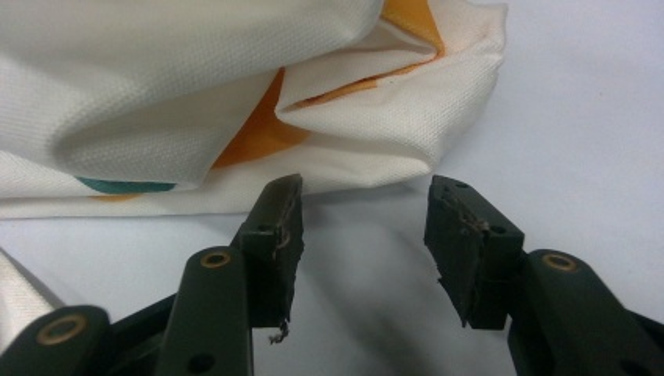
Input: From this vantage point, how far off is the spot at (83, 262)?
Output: Along the camera's viewing axis, the spot at (83, 262) is 119 mm out.
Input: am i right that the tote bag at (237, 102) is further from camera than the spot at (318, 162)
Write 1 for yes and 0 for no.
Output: 0
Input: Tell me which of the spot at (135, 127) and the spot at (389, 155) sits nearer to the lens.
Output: Of the spot at (135, 127) and the spot at (389, 155), nearest the camera position is the spot at (135, 127).
